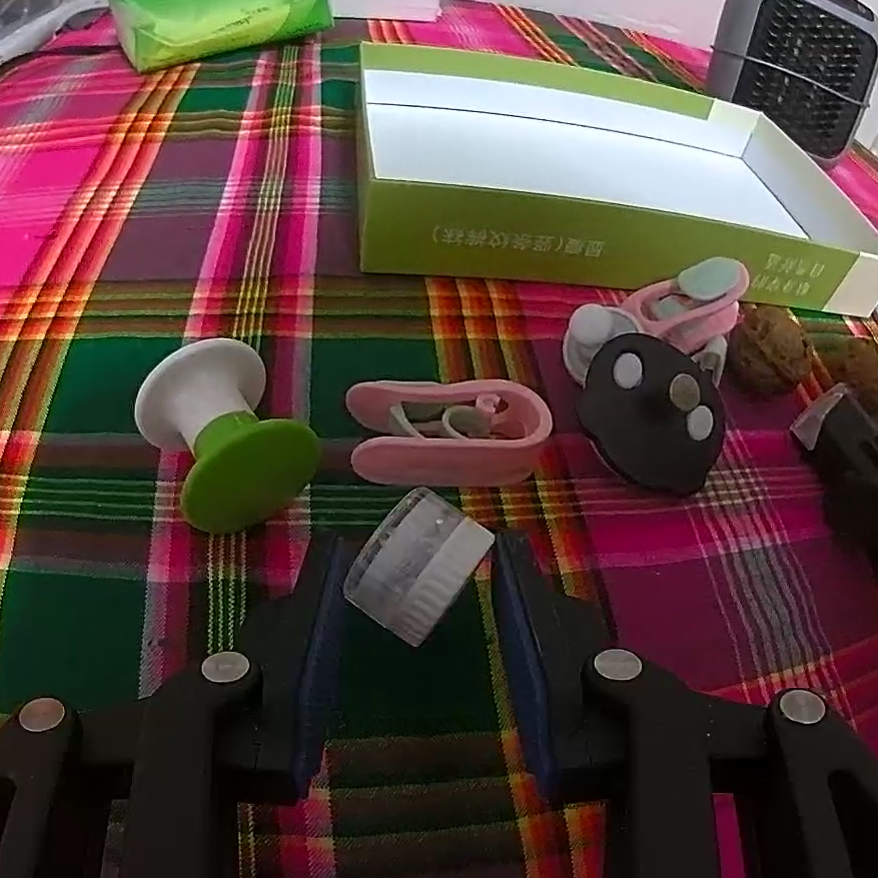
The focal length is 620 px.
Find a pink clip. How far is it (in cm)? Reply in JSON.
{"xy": [509, 417], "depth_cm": 15.5}
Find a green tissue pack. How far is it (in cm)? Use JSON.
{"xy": [175, 20], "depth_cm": 30.0}
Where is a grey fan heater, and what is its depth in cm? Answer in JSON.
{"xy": [798, 51], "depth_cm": 28.9}
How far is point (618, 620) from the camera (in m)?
0.133
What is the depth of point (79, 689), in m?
0.105
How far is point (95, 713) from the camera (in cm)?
6.8
